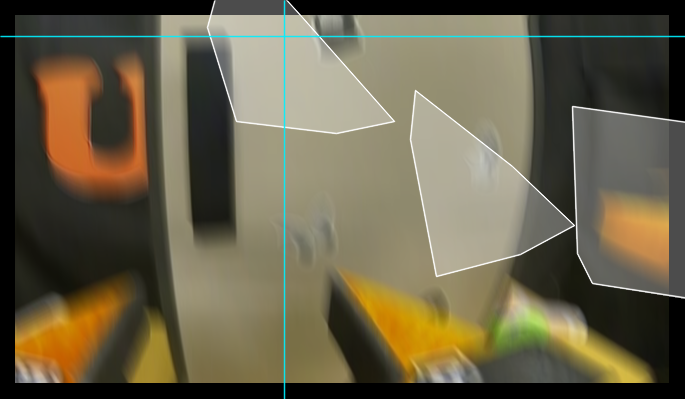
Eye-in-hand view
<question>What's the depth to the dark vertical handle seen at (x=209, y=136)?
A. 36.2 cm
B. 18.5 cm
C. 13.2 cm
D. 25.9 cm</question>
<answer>D</answer>
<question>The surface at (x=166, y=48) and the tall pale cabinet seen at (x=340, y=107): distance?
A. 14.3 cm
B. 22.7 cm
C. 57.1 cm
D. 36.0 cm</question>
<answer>A</answer>
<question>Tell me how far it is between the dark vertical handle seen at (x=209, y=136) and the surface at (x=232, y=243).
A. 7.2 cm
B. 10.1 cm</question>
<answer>B</answer>
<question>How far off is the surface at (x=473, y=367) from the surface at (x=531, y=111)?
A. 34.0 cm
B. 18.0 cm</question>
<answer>A</answer>
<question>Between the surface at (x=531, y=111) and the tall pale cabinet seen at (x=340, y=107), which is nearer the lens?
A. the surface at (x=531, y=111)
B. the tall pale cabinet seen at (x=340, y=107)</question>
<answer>B</answer>
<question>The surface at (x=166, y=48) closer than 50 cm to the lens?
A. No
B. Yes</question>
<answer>B</answer>
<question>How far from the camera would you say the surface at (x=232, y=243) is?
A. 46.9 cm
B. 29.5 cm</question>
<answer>B</answer>
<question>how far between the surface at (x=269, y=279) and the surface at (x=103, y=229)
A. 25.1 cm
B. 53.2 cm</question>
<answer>B</answer>
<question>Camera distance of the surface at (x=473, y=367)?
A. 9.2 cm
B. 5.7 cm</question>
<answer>A</answer>
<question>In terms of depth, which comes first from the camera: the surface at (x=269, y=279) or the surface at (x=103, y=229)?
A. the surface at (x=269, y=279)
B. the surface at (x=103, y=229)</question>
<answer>A</answer>
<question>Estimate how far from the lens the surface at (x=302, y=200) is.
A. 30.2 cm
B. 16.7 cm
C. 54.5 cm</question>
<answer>A</answer>
